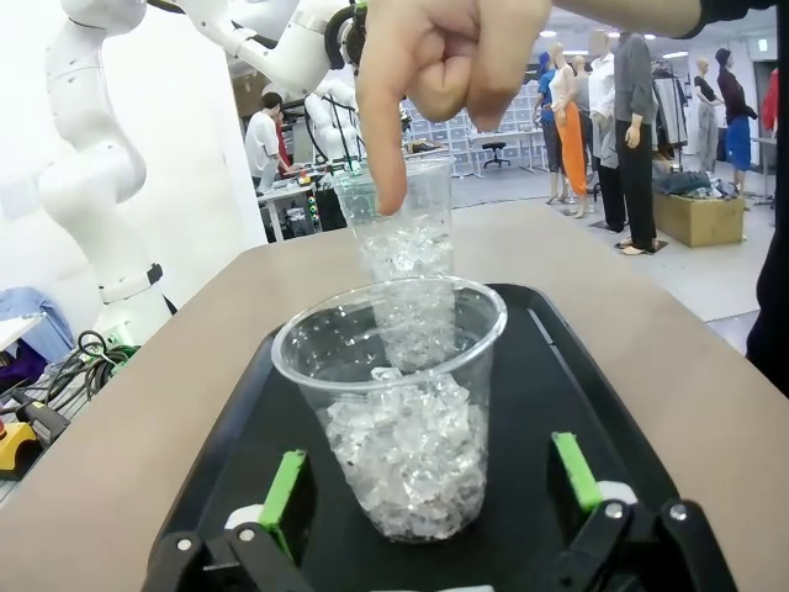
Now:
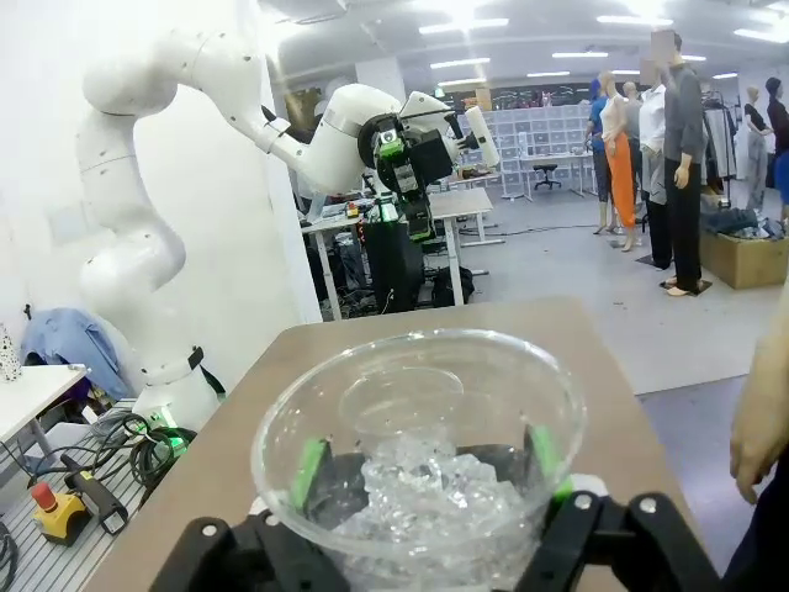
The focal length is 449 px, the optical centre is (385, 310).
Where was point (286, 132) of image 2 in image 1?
[253, 38]
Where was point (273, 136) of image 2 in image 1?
[241, 38]
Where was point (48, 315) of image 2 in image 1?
[1, 296]
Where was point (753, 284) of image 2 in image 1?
[709, 242]
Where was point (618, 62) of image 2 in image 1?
[567, 41]
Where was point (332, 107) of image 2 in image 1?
[300, 9]
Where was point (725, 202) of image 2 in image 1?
[677, 168]
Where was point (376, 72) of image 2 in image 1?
hidden
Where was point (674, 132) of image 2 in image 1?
[624, 94]
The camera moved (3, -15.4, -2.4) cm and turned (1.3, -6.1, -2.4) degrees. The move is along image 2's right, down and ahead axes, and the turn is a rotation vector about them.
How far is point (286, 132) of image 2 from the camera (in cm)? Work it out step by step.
Same point in image 1: (253, 38)
Lens distortion: too large to triangulate
Depth by eye: about 68.0 cm
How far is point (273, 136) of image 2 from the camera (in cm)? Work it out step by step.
Same point in image 1: (241, 38)
Lens distortion: too large to triangulate
Depth by eye: about 67.0 cm
